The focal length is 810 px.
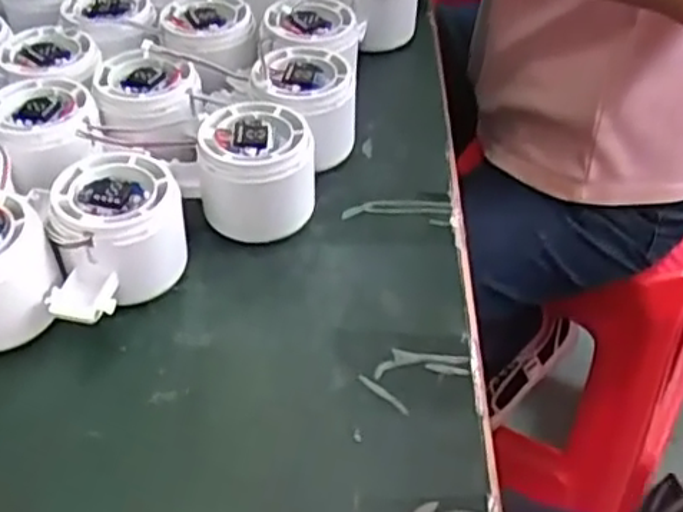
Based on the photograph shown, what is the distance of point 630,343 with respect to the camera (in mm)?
847

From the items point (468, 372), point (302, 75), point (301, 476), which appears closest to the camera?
point (301, 476)

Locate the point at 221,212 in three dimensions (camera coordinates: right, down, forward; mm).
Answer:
(-60, -22, 407)

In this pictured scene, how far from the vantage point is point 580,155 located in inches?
29.41

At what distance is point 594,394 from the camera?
92.6cm

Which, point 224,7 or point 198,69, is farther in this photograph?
point 224,7

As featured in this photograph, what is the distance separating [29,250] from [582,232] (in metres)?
0.557

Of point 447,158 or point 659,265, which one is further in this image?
point 659,265

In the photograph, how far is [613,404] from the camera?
896mm

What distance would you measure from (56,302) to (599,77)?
558 mm

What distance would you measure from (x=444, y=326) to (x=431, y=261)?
47 millimetres

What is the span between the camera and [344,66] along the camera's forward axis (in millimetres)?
449

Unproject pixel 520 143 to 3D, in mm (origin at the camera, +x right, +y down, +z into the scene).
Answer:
(175, -110, 799)

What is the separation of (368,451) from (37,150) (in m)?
0.223

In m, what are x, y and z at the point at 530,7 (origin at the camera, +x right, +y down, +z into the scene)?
(0.168, -0.221, 0.726)

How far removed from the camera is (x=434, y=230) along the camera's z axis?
0.429 metres

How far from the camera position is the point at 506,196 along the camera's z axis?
790mm

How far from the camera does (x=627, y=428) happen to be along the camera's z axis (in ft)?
2.940

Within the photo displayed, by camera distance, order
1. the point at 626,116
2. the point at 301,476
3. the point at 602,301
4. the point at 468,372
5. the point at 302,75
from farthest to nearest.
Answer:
the point at 602,301 → the point at 626,116 → the point at 302,75 → the point at 468,372 → the point at 301,476

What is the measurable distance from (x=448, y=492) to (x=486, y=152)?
0.593 m

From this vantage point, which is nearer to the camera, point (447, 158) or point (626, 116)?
point (447, 158)

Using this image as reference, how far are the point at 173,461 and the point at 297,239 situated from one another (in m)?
0.139

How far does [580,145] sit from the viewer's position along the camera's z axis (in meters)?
0.753
